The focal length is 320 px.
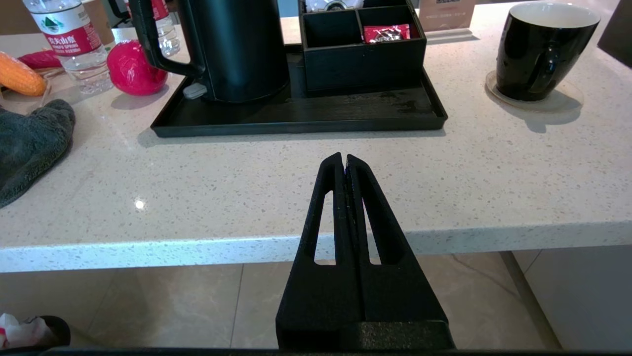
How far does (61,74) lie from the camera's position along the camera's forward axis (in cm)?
54.5

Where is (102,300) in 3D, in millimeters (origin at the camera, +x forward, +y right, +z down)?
(1182, -813, 445)

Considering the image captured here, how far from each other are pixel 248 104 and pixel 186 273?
1.005 meters

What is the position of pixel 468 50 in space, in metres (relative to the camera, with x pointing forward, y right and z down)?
(0.535, 0.254, -0.223)

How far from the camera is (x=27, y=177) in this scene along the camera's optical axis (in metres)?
0.346

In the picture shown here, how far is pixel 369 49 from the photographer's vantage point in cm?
42.4

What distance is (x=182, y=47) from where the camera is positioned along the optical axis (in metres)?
0.616

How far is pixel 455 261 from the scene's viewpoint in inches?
46.35

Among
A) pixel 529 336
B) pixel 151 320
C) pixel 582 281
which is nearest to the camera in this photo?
pixel 582 281

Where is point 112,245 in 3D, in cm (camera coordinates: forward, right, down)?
(29.2, -19.2, 5.9)

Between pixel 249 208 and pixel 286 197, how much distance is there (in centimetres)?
3.8

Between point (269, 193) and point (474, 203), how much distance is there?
0.197 m

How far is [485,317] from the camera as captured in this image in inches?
40.91

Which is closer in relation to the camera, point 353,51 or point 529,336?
point 353,51

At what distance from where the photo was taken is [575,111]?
0.391 metres

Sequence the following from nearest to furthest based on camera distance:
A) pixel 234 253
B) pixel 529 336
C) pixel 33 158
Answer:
pixel 234 253, pixel 33 158, pixel 529 336

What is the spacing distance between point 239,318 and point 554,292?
1.002 meters

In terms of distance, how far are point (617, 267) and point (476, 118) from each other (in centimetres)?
64.5

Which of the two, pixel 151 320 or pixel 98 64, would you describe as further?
pixel 151 320

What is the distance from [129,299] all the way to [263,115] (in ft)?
3.684

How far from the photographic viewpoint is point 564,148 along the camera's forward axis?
34.4 centimetres

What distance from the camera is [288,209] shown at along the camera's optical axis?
30.8cm

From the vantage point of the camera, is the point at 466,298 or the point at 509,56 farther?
the point at 466,298
